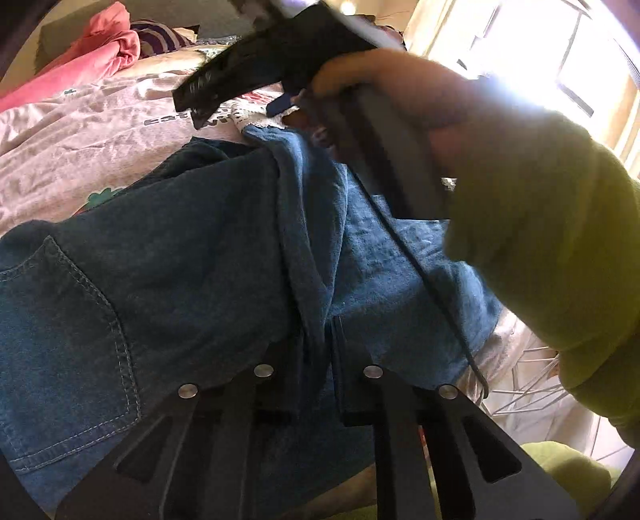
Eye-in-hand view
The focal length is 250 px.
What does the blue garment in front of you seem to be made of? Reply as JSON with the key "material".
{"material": "denim"}
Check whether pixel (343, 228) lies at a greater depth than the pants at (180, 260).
yep
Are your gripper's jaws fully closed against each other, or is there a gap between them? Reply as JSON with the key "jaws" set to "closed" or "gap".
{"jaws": "gap"}
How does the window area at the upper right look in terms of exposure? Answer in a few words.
Very bright and overexposed
